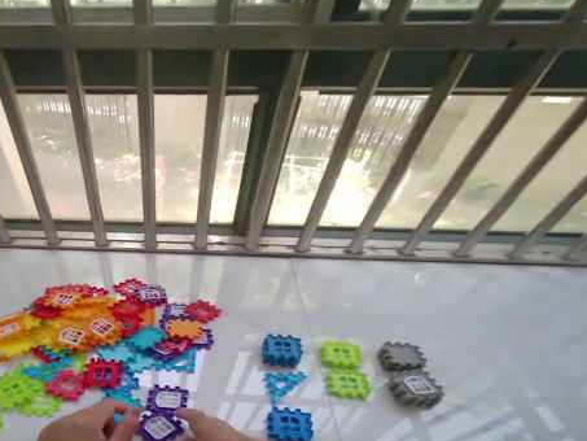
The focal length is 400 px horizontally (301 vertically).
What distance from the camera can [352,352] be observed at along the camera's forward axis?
0.597 meters

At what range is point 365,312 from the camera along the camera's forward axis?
1025 mm

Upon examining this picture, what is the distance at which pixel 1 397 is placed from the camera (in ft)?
1.238

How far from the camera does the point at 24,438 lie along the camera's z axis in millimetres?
336

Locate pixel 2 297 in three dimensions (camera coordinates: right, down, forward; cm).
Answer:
(-55.5, 17.1, 66.1)

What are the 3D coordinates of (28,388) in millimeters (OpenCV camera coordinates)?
(-325, 268, 397)

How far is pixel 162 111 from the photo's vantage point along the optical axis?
597.4 cm

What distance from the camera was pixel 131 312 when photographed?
57.3 centimetres

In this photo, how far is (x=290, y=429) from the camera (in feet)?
1.419

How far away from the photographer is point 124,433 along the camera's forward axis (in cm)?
33.7

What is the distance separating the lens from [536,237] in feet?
3.085
